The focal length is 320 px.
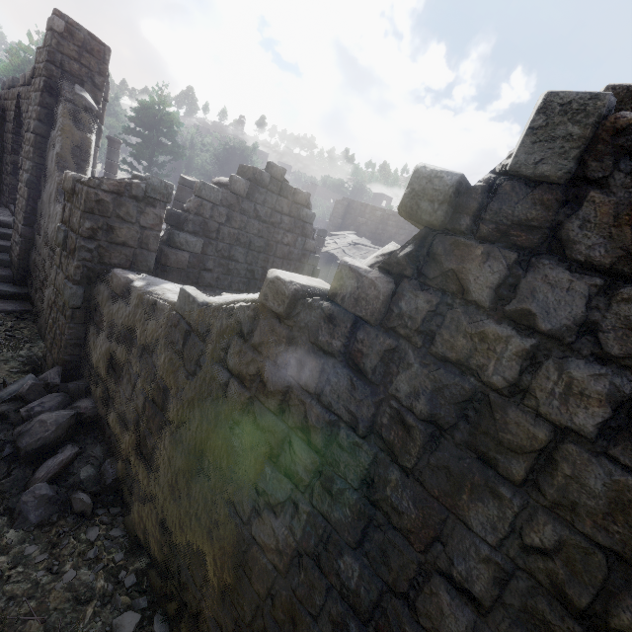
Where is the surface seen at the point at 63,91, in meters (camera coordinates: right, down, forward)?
(-6.44, -5.74, 8.07)

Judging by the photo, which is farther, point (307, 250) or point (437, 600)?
point (307, 250)

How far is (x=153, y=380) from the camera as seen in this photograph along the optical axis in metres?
4.54

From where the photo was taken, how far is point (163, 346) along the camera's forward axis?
4375mm

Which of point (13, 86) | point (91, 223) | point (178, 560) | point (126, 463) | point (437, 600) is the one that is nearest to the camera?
point (437, 600)

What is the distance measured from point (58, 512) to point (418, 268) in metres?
5.89

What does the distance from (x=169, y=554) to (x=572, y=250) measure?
509cm

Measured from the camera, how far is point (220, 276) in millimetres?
8406

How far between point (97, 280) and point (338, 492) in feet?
19.0

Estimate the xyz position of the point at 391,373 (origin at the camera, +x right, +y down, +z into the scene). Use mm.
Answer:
(556, 425, 2326)

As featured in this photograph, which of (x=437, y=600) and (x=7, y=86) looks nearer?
(x=437, y=600)

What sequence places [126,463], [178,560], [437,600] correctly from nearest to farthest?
[437,600], [178,560], [126,463]

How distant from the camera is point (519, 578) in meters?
1.78

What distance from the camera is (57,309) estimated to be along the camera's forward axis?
250 inches

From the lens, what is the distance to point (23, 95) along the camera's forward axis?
1098cm

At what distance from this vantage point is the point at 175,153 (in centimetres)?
3145

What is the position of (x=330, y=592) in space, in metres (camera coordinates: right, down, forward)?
(0.12, 2.27, 2.60)

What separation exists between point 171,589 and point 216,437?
7.54ft

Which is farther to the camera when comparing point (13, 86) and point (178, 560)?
point (13, 86)

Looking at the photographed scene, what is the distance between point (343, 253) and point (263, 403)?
16.9m

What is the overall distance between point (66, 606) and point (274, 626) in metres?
2.66

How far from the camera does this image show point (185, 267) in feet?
24.6

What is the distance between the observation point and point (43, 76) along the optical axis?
820cm
